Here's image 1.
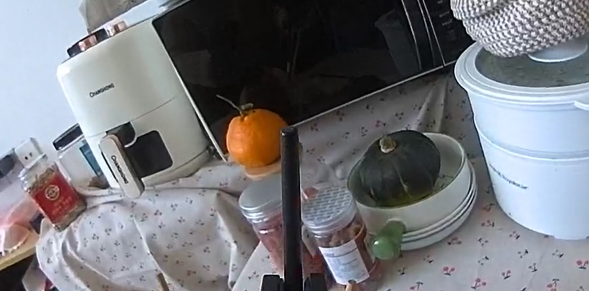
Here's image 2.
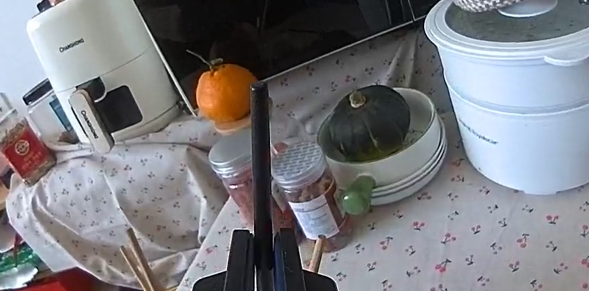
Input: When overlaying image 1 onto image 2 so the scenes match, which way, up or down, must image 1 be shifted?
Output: Up.
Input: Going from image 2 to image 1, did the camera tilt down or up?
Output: Up.
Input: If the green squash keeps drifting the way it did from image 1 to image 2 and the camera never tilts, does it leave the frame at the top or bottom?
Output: Top.
